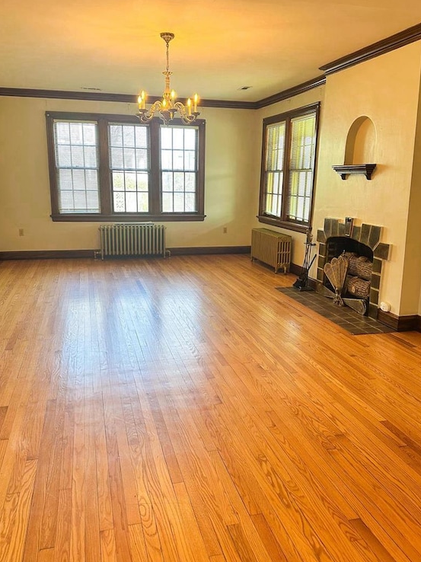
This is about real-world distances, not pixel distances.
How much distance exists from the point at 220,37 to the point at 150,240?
14.4ft

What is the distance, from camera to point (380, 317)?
472cm

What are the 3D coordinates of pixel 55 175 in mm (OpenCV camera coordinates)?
(-2726, -1859, 7623)

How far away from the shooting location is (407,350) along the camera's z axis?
3.99 metres

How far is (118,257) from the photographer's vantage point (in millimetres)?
8060

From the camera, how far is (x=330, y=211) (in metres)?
5.58

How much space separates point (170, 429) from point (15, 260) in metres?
6.01

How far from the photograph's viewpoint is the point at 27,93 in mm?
7158

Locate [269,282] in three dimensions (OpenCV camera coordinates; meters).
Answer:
(0.89, 0.02, 6.54)

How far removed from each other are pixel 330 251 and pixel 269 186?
267 cm

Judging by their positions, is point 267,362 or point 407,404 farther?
point 267,362

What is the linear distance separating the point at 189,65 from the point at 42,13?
2.15 m

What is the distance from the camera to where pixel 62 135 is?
758cm

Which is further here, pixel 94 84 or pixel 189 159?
pixel 189 159

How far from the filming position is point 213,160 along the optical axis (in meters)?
8.32

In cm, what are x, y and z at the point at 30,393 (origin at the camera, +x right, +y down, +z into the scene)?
(-129, 80, 310)

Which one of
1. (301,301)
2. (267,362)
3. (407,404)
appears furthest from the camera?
(301,301)

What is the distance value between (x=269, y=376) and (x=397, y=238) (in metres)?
2.09

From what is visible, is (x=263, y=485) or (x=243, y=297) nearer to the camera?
(x=263, y=485)

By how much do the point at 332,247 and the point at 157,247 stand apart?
3.59m

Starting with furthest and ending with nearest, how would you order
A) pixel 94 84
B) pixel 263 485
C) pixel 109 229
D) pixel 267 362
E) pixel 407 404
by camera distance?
pixel 109 229, pixel 94 84, pixel 267 362, pixel 407 404, pixel 263 485

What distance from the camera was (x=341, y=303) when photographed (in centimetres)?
532

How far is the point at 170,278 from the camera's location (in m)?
6.63
